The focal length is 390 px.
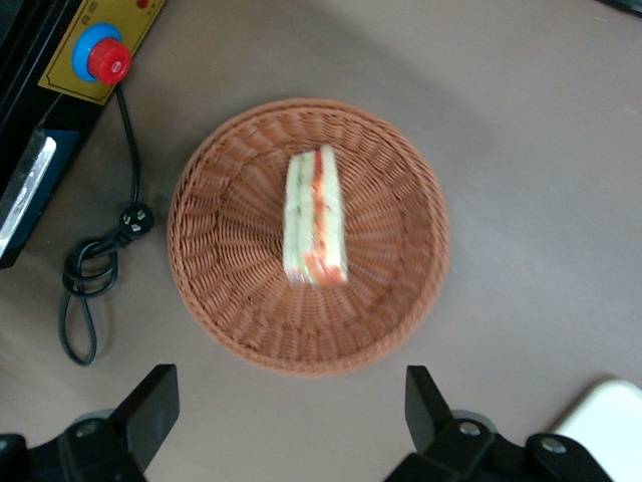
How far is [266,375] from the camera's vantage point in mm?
489

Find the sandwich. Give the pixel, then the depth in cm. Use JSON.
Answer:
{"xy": [314, 217], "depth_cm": 35.1}

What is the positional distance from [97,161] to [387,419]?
0.471m

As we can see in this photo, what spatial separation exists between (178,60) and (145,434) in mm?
418

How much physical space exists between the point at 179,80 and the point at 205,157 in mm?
109

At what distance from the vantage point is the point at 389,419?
0.494 meters

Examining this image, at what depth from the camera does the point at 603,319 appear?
46.1 cm

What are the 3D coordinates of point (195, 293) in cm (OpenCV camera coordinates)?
(-14.1, 5.2, 42.6)

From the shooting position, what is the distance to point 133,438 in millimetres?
114

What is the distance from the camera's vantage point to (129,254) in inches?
18.43

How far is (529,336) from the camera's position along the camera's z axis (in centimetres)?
46.8

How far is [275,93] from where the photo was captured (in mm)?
430

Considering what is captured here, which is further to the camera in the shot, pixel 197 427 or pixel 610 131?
pixel 197 427

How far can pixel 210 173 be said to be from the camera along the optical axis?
414 millimetres

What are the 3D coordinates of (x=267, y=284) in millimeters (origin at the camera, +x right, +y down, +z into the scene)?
(-66, 45, 455)

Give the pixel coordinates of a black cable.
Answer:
[96,262]

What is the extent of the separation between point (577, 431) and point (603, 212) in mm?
271

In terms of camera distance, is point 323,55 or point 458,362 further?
point 458,362
